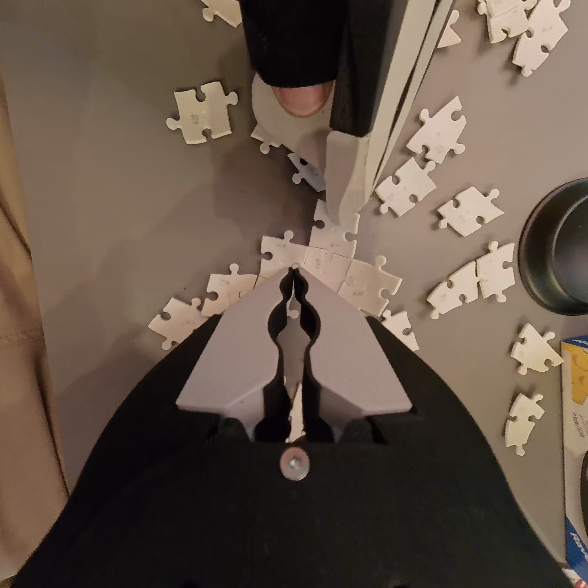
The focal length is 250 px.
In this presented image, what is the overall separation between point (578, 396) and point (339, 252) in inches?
7.62

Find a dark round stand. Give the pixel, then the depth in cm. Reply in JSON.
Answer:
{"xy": [559, 248], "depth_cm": 15.4}

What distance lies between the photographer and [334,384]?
0.070 meters

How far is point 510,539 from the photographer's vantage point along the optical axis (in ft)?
0.142

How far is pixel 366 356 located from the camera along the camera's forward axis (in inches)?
3.09

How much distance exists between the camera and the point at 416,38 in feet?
0.248

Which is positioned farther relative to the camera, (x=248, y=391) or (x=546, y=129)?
(x=546, y=129)

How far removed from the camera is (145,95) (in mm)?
139

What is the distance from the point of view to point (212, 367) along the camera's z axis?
74 mm

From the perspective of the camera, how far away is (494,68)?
0.491ft

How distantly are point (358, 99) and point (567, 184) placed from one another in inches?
7.06

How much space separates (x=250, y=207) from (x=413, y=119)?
0.371 feet

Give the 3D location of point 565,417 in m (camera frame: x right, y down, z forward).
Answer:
(0.199, 0.090, 0.181)

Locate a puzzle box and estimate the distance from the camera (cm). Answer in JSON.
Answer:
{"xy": [575, 413], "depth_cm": 17.3}

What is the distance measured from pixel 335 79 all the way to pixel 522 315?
19.2 centimetres

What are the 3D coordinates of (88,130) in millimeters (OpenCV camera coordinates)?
(-116, -92, 139)

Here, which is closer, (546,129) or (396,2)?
(396,2)

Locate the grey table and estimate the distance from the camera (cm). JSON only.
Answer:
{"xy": [111, 206], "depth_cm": 14.5}

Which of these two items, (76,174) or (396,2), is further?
(76,174)

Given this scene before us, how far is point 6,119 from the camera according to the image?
0.149 m
